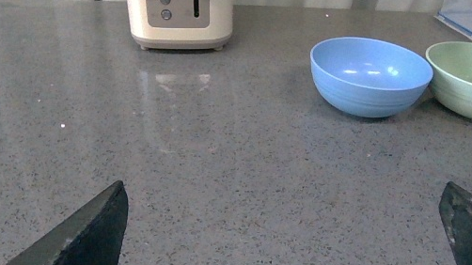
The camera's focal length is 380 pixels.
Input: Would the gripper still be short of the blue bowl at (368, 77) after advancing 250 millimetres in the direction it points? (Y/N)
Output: Y
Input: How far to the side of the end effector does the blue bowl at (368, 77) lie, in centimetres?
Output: 14.8 centimetres right or so.
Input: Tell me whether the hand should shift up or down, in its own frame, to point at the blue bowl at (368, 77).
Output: Move the gripper down.
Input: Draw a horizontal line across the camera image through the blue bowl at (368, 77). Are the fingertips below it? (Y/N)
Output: Y.
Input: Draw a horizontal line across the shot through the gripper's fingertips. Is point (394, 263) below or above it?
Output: In the shot, point (394, 263) is below the gripper's fingertips.
